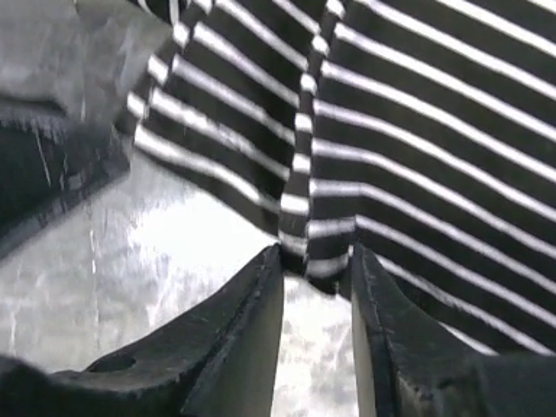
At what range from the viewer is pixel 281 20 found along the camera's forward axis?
0.522 ft

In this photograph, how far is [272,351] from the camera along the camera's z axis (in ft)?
0.459

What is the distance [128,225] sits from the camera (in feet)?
0.673

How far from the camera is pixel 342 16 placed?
152mm

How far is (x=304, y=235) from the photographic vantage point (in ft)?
0.558

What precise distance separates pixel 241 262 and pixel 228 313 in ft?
0.326

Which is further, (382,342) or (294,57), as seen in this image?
(294,57)

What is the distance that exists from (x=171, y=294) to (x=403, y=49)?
0.117 m

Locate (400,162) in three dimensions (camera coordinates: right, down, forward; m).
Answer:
(0.035, -0.013, 0.162)

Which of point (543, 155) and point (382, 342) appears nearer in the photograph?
point (382, 342)

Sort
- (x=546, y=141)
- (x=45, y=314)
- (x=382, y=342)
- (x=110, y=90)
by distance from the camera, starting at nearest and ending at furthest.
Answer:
(x=382, y=342), (x=546, y=141), (x=110, y=90), (x=45, y=314)

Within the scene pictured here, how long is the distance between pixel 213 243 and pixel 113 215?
37 mm

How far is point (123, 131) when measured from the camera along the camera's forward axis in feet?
0.630

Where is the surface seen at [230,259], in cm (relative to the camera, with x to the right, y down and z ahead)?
(-1.6, 1.8, 20.0)

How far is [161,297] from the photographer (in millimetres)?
209

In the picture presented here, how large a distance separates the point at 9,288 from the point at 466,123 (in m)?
0.174

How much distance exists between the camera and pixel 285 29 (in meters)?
0.160

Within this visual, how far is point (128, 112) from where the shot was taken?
0.189 metres

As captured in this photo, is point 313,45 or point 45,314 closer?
point 313,45

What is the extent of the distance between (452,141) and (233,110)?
65mm

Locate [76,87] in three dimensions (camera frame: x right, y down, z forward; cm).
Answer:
(-6.7, -4.1, 19.7)

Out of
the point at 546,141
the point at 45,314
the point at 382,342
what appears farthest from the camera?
the point at 45,314
